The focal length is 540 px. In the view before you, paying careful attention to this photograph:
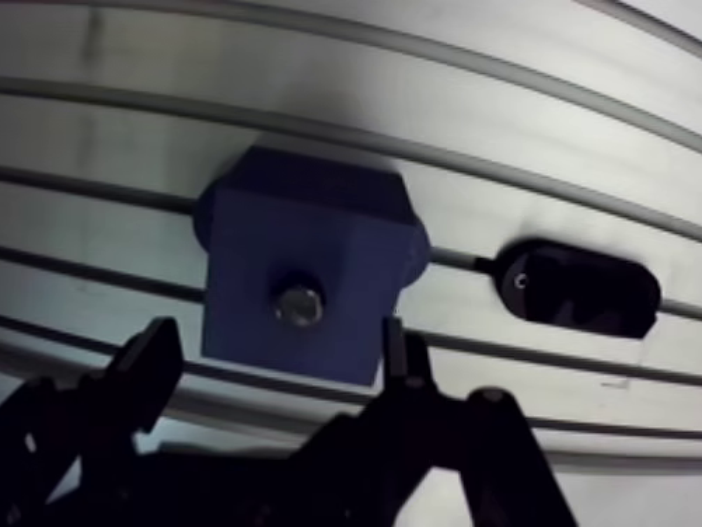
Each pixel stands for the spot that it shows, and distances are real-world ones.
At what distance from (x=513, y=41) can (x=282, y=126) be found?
0.388ft

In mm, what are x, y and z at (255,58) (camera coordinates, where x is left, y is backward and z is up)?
(45, -234, 95)

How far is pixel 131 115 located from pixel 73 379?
172 mm

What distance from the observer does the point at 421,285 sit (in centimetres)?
28.3

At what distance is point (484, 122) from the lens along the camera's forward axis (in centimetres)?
24.7

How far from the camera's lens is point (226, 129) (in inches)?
9.76

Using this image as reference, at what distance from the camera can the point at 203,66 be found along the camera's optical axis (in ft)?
0.771

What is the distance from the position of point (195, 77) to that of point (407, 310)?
163 mm

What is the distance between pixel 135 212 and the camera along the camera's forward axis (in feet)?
0.867

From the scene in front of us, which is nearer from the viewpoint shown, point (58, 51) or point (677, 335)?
point (58, 51)

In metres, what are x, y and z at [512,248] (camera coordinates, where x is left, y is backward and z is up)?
(-0.084, -0.273, 0.008)

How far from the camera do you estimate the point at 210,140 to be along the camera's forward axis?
25.0 centimetres

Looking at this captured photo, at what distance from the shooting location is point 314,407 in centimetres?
31.9

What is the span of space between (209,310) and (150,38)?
0.134 metres

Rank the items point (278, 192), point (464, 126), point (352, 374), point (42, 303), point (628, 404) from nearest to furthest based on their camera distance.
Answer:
point (278, 192)
point (352, 374)
point (464, 126)
point (42, 303)
point (628, 404)

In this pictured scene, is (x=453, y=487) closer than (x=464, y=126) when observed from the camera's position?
No

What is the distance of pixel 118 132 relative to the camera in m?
0.247

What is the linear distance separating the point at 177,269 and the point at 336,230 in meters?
0.122

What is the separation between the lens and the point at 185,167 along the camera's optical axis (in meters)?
0.255

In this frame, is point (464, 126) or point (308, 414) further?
point (308, 414)

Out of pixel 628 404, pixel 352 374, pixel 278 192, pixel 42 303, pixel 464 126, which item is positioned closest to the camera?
pixel 278 192

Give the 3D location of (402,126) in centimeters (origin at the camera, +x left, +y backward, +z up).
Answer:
(-2.4, -24.8, 6.5)

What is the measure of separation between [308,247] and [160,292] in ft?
0.422
